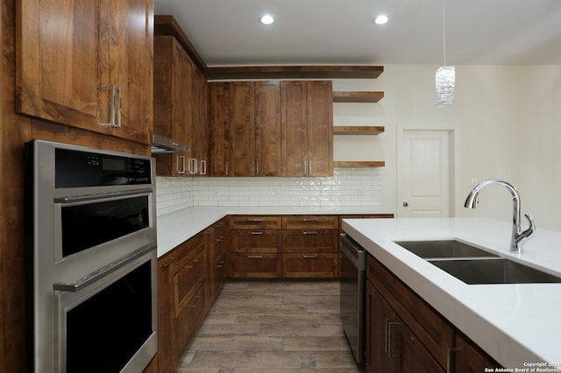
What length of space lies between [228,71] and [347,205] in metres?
2.49

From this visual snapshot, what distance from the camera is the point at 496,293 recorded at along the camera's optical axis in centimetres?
85

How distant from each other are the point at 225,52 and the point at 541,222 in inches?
202

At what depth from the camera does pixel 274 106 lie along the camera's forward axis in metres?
3.86

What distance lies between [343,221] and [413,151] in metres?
2.60

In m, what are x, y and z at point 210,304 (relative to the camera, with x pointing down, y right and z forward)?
(1.15, -0.68, 2.85)

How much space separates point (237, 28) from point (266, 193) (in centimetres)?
213

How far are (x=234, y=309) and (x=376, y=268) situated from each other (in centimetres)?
183

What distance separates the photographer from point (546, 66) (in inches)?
168

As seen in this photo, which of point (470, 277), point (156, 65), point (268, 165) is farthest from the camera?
point (268, 165)

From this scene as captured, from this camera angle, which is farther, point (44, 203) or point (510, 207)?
point (510, 207)

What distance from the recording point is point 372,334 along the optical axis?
169 cm

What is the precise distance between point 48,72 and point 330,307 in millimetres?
2882

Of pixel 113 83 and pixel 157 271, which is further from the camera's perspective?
pixel 157 271

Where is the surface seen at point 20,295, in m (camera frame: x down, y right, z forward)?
(0.30, -0.72, 0.81)

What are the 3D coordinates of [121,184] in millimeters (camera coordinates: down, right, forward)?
(-9, -642, 1177)

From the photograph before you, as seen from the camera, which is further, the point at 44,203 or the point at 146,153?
the point at 146,153

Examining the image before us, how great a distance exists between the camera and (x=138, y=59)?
137cm

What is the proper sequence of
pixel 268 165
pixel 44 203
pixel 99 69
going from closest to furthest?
pixel 44 203 → pixel 99 69 → pixel 268 165

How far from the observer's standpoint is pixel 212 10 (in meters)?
2.85

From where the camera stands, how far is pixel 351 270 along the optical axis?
201cm

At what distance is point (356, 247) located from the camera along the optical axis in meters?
1.93

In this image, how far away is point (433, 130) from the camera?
4.32 metres
